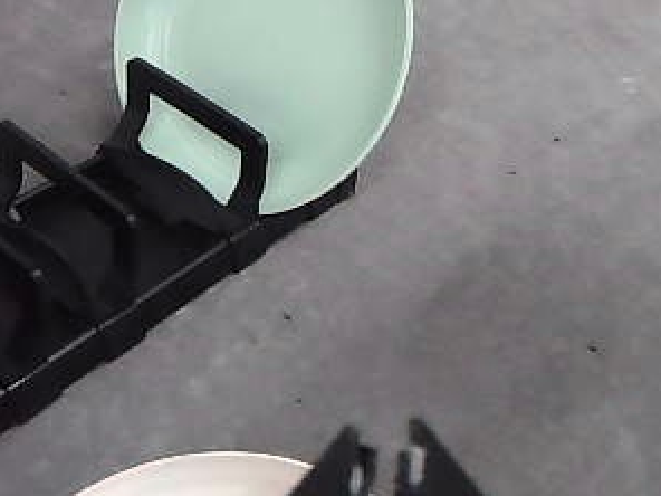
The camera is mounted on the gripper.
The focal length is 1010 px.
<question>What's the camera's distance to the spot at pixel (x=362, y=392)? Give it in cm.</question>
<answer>52.0</answer>
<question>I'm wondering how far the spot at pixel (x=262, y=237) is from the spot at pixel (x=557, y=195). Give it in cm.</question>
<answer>19.8</answer>
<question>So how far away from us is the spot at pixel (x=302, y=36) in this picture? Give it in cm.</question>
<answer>58.4</answer>
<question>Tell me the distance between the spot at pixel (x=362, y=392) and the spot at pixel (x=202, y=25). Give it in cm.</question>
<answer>25.0</answer>
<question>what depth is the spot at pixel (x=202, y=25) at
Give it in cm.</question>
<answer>61.8</answer>
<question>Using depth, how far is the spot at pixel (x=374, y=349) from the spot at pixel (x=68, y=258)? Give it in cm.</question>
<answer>16.7</answer>
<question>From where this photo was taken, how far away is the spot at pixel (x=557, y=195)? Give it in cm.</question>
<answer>64.3</answer>
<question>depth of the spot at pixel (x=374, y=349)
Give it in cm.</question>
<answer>54.1</answer>
